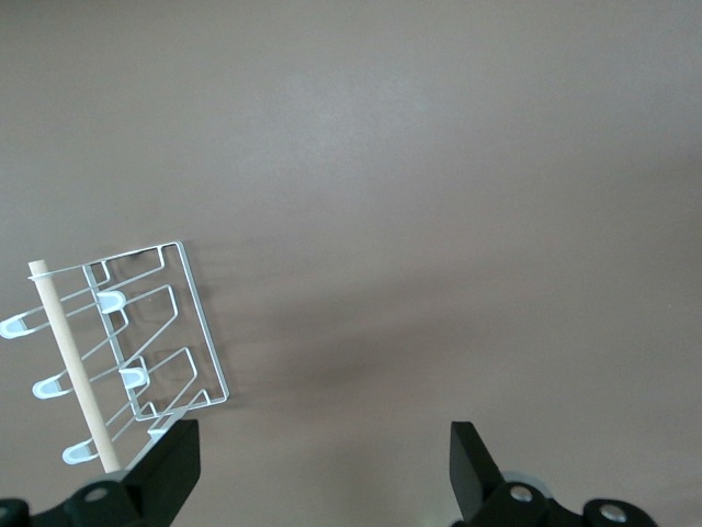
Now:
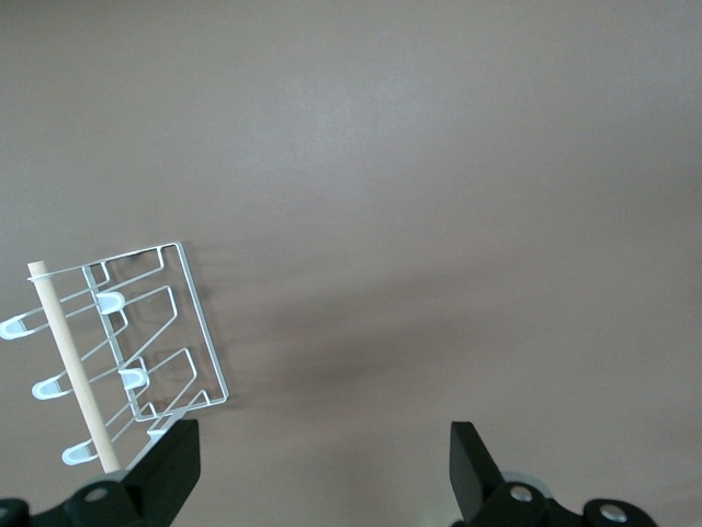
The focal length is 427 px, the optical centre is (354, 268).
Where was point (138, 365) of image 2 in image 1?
[139, 364]
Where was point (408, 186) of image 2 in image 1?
[409, 185]
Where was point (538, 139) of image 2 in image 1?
[539, 139]
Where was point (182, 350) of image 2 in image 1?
[183, 350]
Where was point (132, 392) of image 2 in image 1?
[132, 391]
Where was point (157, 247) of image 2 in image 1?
[158, 246]
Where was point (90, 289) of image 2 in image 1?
[90, 288]
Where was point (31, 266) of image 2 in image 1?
[31, 265]
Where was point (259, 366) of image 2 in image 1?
[259, 365]
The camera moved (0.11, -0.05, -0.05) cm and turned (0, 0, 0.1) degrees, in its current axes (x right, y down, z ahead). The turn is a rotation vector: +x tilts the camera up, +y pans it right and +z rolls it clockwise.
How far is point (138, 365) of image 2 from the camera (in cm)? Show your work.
In image 1: (139, 364)
Lens distortion: small
Without the rotation = (139, 364) rotated by (0, 0, -0.1) degrees = (139, 364)
Disparity in x = 139 − 138 = 1 px, too small to triangulate
Depth by eye ≈ 58.1 cm
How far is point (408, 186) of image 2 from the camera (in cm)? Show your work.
In image 1: (409, 185)
Lens distortion: small
Without the rotation = (409, 185) rotated by (0, 0, -0.1) degrees = (409, 185)
Disparity in x = 409 − 408 = 1 px, too small to triangulate
Depth by eye ≈ 54.5 cm
